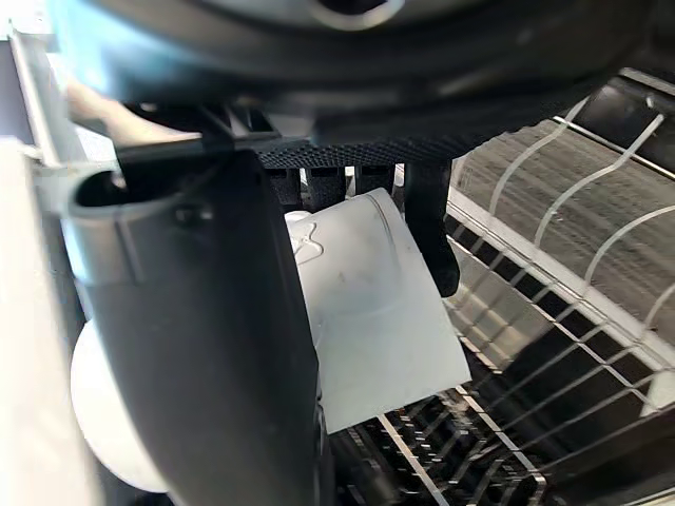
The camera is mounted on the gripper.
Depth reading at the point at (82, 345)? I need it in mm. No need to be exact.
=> 91
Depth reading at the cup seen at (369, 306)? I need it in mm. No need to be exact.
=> 91
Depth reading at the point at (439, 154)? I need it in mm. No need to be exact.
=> 87
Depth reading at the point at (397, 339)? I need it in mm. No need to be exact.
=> 91
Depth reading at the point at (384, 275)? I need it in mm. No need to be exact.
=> 93
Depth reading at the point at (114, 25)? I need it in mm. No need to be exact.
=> 41
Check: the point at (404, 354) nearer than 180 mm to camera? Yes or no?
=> yes
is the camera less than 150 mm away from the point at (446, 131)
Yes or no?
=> yes
